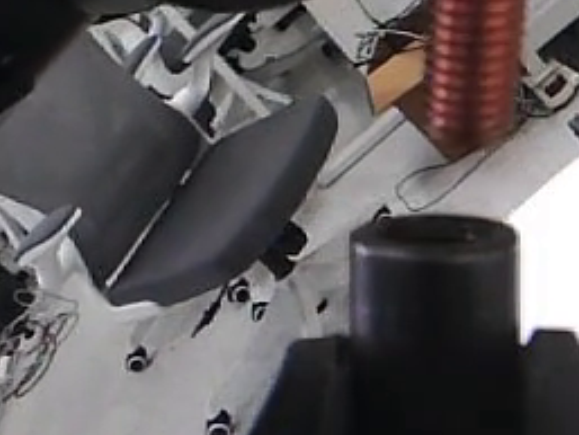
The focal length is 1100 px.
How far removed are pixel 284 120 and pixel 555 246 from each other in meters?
1.714

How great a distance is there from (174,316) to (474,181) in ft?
3.482

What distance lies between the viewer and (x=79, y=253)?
2363 mm

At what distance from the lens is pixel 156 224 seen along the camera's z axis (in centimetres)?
250.3

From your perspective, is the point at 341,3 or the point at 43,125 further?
the point at 341,3

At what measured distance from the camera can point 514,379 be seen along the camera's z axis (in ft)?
0.341

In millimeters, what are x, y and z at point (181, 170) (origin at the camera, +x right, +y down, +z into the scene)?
(-250, -112, 2605)

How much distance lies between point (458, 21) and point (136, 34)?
3618mm

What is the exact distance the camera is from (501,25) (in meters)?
0.101

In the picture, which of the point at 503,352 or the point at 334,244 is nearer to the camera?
the point at 503,352

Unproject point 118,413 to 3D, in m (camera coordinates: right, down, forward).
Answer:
(-0.430, 0.492, 2.993)

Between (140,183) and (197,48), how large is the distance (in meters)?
0.565

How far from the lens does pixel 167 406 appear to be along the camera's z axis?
2.797 meters

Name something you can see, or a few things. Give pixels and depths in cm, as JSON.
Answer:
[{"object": "swivel office chair", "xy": [203, 183], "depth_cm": 248.7}]

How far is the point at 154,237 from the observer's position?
2.447m

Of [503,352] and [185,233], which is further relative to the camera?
[185,233]

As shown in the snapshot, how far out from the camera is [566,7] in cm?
247.1

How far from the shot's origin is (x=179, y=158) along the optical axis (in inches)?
102.64
